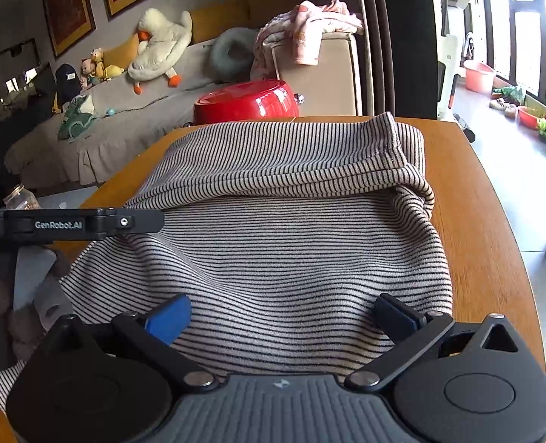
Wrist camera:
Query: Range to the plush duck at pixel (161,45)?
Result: 140.7 cm
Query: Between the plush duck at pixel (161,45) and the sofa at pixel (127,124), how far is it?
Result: 65.2 cm
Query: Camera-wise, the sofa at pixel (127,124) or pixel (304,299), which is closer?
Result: Pixel (304,299)
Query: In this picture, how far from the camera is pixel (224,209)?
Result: 25.0 cm
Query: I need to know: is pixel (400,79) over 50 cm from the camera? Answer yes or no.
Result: Yes
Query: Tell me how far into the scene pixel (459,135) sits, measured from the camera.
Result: 32.0 cm
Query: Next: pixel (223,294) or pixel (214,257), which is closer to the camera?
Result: Pixel (223,294)
